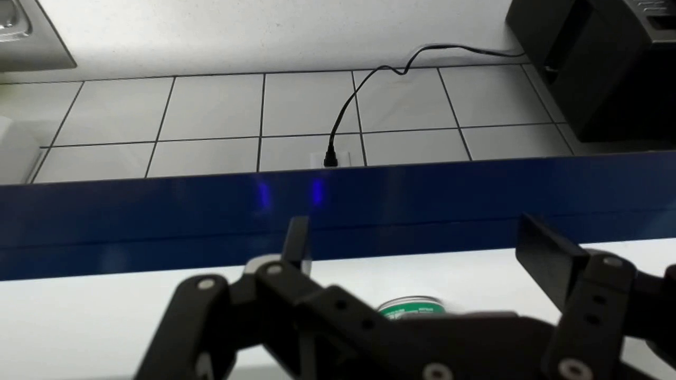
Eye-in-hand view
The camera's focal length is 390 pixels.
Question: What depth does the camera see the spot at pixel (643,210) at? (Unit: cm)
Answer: I'd estimate 26.1 cm.

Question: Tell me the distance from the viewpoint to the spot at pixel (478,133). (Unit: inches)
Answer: Approximately 30.8 in.

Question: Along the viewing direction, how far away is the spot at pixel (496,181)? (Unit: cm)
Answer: Maybe 27.5 cm.

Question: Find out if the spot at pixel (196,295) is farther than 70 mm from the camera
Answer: yes

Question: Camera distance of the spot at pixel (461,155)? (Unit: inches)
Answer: Approximately 29.4 in.

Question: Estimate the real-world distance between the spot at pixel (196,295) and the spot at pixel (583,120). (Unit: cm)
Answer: Straight line: 67.3 cm.

